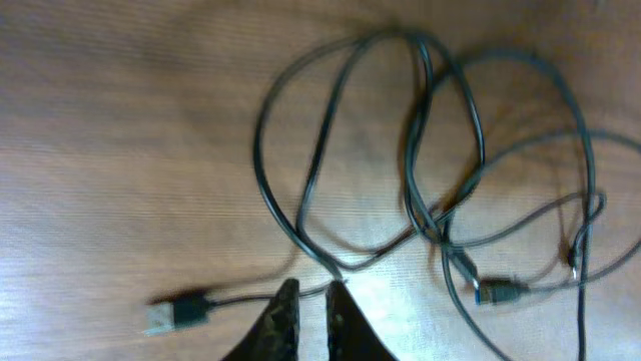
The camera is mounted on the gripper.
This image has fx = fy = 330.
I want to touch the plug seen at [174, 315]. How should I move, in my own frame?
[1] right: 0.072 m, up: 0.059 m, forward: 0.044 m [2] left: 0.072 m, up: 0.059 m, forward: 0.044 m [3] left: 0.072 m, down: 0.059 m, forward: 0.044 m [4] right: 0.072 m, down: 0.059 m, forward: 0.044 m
3
